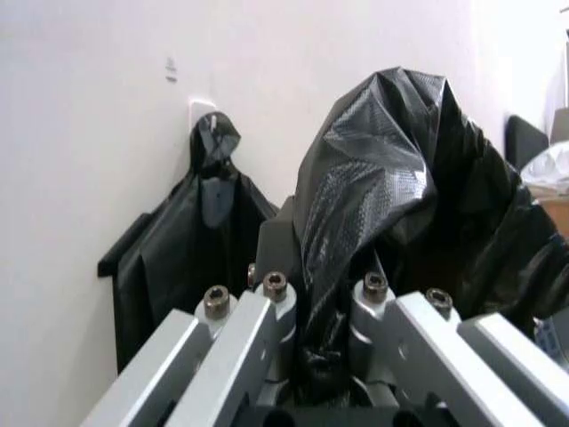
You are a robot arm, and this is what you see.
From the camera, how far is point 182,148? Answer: 0.458m
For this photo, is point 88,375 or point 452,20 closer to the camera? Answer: point 88,375
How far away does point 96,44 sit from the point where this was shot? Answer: 0.385m
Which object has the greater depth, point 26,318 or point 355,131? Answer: point 26,318
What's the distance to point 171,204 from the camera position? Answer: 0.415m
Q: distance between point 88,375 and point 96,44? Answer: 0.328m
